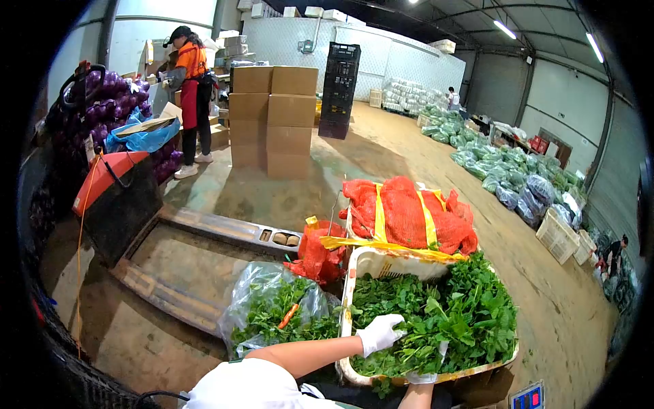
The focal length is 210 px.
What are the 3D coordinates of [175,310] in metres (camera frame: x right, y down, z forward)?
(-0.649, 0.416, 0.598)

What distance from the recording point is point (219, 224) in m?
1.053

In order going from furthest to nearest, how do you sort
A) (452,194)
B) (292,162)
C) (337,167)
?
(337,167) → (292,162) → (452,194)

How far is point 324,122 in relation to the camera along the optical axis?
242.4cm

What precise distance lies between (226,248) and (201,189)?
65.2 centimetres

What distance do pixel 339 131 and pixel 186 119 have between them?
1801 millimetres

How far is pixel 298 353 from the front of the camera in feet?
0.956

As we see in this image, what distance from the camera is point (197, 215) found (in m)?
1.067

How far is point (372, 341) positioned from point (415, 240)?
1.687 feet

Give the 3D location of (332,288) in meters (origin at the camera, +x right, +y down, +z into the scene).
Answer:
(-0.006, 0.369, 0.934)

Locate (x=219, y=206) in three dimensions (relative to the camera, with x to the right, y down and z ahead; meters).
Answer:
(-0.761, -0.016, 1.245)

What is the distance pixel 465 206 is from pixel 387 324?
85.8cm

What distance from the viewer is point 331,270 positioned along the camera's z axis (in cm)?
93.3

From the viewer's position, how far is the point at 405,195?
0.982 meters

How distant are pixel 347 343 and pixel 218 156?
200.7 centimetres

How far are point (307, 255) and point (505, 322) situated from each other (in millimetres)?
729

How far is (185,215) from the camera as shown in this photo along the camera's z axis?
1.016 meters

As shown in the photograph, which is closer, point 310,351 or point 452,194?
point 310,351

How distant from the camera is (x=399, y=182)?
1024 millimetres

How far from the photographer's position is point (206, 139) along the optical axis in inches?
59.83

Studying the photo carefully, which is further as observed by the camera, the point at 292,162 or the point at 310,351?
the point at 292,162

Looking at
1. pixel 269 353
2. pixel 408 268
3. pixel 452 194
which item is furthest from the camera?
pixel 452 194

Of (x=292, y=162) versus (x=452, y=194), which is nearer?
(x=452, y=194)
